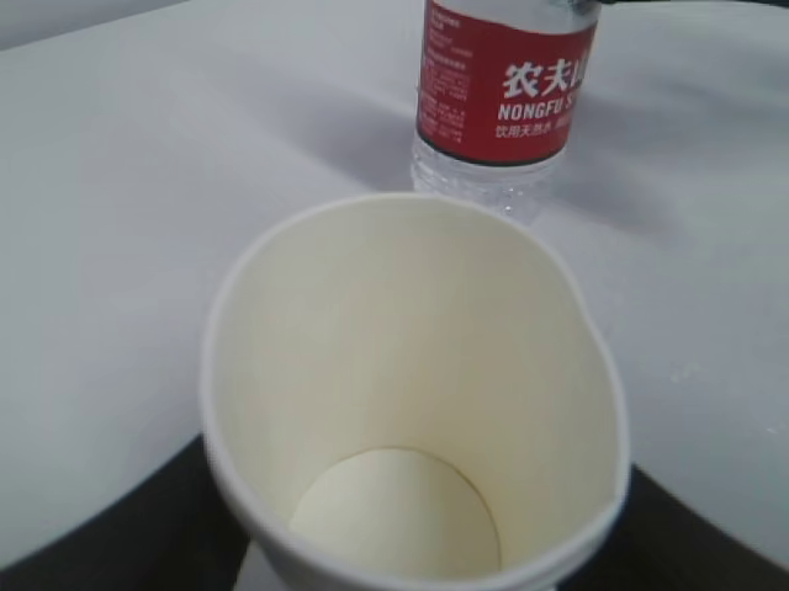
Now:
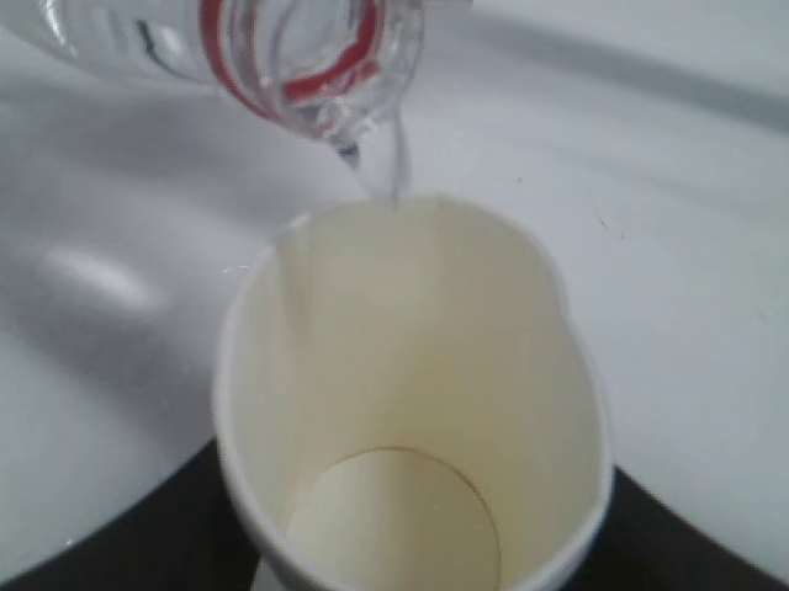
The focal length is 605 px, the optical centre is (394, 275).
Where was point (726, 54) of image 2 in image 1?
out of view
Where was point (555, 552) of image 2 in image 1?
on the gripper
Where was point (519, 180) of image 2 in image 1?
out of view
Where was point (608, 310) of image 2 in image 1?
out of view
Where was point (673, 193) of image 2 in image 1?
out of view
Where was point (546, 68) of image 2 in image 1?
out of view
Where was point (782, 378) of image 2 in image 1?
out of view
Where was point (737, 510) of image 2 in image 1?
out of view
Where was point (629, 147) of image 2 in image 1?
out of view
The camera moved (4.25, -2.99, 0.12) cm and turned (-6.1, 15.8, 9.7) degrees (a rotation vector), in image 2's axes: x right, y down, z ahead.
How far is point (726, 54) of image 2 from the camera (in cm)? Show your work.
Match in image 1: out of view, so can't triangulate
Depth by eye: about 42.9 cm
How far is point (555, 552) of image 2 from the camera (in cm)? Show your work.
Match in image 1: it moves with the camera, so can't triangulate
Depth by eye: about 10.0 cm
